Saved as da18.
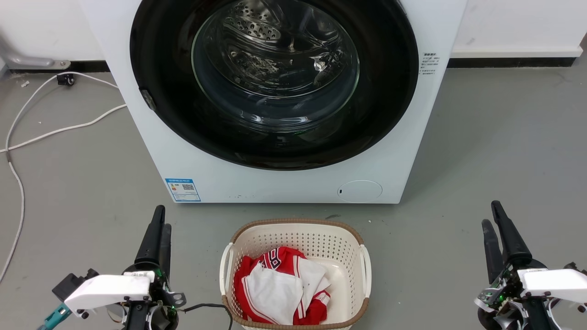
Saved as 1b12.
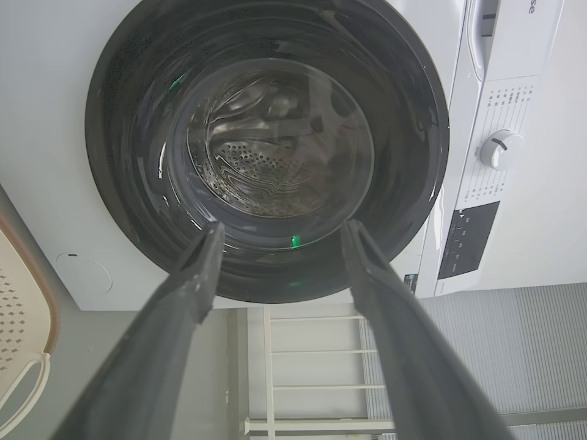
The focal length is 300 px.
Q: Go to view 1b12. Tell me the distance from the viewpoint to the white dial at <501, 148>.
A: approx. 421 mm
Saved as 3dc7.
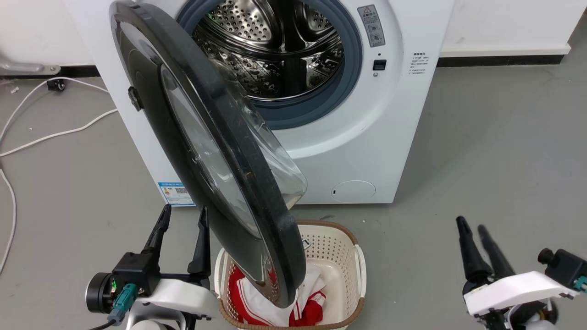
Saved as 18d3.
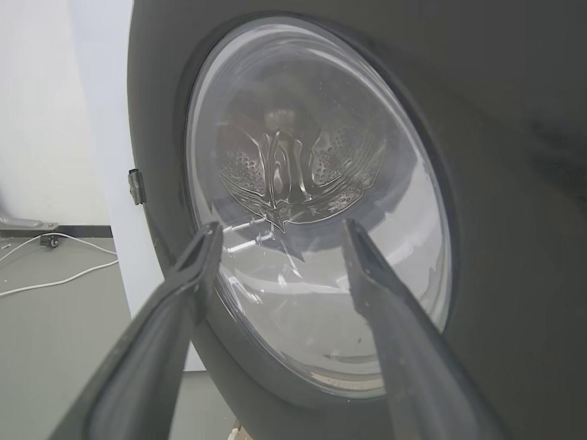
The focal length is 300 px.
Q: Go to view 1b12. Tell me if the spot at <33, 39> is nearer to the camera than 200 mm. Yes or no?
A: no
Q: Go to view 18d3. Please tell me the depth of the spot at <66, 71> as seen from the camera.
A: approx. 826 mm
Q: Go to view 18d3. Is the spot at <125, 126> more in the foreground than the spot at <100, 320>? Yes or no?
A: yes
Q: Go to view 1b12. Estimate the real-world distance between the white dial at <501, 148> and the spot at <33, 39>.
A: approx. 648 mm
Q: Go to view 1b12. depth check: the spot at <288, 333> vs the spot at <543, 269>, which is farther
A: the spot at <288, 333>
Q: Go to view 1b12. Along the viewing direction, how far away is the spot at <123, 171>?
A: approx. 423 mm
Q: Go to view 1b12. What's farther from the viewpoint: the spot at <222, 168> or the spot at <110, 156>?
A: the spot at <222, 168>
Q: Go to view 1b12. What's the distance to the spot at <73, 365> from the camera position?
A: approx. 646 mm
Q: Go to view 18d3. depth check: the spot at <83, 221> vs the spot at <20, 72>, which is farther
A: the spot at <83, 221>
